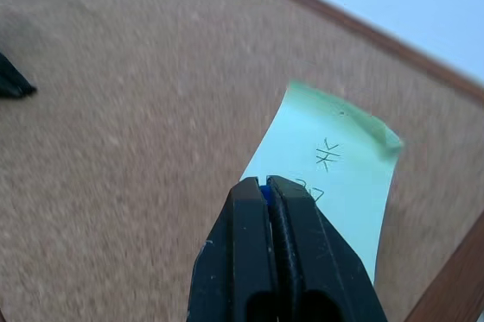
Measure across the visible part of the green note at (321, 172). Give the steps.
Actual size ~ 5.8 cm
Opposite edges: (261, 141), (385, 205)
Size in the image = sqrt((385 - 261)**2 + (205 - 141)**2) = 140 px
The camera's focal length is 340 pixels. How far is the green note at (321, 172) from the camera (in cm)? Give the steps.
Depth = focal length * actual size / size in the image = 340 * 5.8 / 140 = 14.1 cm
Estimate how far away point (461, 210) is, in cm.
15.9
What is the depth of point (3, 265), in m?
0.128
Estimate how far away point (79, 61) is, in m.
0.207
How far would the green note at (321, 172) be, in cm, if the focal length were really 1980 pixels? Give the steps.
Depth = focal length * actual size / size in the image = 1980 * 5.8 / 140 = 82.0 cm
